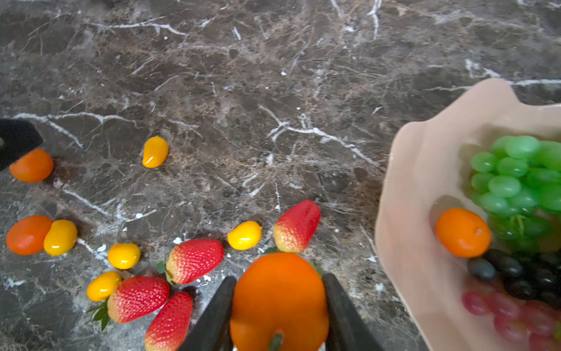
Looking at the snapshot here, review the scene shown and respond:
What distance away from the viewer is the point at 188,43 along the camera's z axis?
1.028ft

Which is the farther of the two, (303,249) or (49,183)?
(49,183)

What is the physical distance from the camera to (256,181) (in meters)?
0.251

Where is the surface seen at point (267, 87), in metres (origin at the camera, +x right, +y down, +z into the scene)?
(-0.019, -0.116, 0.281)

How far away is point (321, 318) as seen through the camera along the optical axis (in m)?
0.075

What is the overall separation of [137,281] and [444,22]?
50.1 centimetres

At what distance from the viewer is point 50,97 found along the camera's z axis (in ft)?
1.034

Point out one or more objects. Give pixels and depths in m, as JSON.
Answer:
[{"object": "small orange", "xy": [462, 233], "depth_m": 0.188}, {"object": "pale pink fruit bowl", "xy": [418, 198], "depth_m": 0.212}]

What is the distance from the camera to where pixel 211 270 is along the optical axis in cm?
21.9

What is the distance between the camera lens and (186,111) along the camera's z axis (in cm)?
28.5

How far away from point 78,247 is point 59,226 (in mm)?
33

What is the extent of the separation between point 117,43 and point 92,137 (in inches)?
6.26

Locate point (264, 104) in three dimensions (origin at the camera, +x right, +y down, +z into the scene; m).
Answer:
(-0.023, -0.091, 0.275)

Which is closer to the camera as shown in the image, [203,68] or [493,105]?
[493,105]

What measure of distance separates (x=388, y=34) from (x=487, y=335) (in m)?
0.337

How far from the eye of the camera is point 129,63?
1.036 feet

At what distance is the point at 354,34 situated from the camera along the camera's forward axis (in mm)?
287
